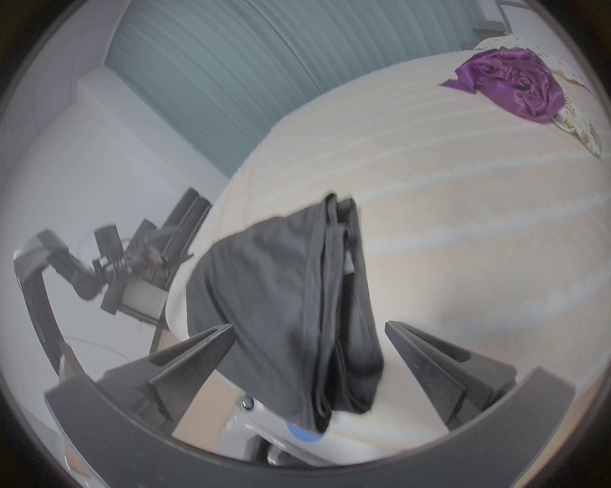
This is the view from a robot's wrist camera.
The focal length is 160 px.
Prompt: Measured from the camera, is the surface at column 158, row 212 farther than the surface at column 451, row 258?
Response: Yes.

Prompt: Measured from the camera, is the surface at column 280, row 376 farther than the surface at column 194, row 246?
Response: No.

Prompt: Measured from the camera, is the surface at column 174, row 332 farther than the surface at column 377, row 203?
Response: Yes.

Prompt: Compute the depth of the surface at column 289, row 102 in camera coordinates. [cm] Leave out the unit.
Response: 123.2

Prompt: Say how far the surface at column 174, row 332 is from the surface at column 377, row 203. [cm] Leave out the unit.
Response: 52.3

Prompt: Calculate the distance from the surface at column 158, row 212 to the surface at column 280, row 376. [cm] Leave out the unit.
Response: 226.4

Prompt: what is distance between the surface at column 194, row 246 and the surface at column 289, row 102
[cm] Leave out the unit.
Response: 152.6

